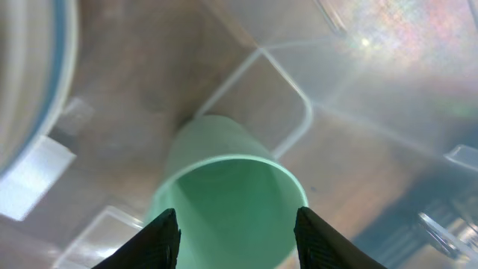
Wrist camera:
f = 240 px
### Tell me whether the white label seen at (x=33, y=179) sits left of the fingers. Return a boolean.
True

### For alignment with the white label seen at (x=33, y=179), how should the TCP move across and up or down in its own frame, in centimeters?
Move 14.8 centimeters left and 3.3 centimeters down.

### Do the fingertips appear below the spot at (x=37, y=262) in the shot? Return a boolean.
False.

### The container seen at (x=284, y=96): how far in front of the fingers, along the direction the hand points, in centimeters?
The container seen at (x=284, y=96) is 11.6 centimeters ahead.

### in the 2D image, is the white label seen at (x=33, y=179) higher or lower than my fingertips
The white label seen at (x=33, y=179) is higher in the 2D image.

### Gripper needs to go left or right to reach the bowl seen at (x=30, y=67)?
Left, judging by the image.

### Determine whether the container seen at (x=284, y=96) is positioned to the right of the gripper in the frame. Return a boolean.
True

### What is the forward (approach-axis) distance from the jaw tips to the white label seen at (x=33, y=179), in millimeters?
Roughly 70 millimeters.

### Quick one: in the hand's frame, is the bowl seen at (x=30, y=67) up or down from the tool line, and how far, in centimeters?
The gripper should go 4.5 centimeters up.

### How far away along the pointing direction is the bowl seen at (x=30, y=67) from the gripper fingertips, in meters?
Looks like 0.079 meters.

